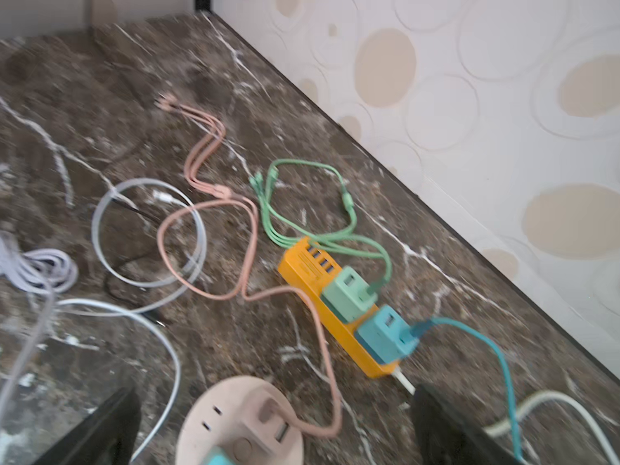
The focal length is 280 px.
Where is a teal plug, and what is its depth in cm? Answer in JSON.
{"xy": [346, 297], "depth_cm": 26.0}
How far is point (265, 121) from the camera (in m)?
0.46
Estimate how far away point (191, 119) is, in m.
0.42
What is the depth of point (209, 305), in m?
0.30
